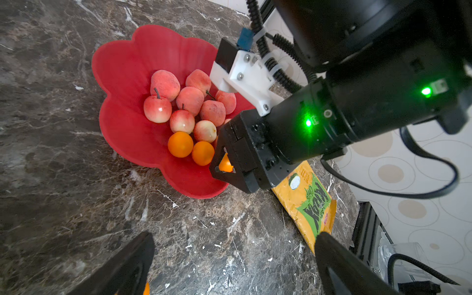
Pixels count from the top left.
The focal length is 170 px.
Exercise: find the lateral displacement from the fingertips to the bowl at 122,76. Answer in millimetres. 136 mm to the left
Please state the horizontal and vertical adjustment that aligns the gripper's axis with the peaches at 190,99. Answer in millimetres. 64 mm to the left, 36 mm up
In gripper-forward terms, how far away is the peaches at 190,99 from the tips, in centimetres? roughly 18.5 cm
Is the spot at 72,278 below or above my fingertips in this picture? below
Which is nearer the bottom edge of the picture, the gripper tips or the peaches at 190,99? the gripper tips
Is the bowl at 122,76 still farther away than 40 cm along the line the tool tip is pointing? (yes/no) no
